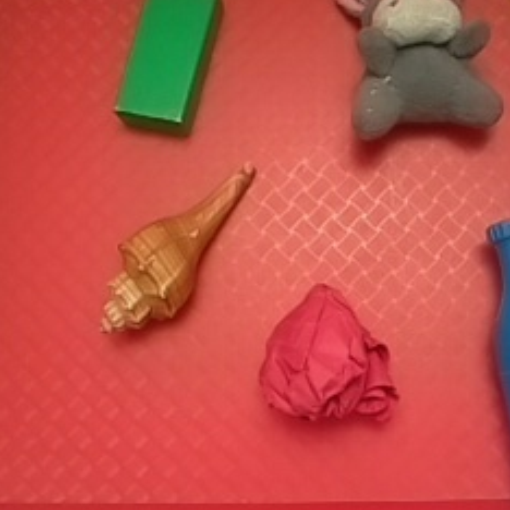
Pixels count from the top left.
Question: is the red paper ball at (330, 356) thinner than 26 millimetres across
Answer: nope

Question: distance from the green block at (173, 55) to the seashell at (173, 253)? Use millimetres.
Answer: Close to 87 millimetres.

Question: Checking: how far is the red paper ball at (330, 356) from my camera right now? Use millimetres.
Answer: It's roughly 273 millimetres from the lens.

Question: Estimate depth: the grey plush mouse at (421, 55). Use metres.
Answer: I'd say 0.272 metres.

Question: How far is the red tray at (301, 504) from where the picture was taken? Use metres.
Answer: About 0.291 metres from the camera.

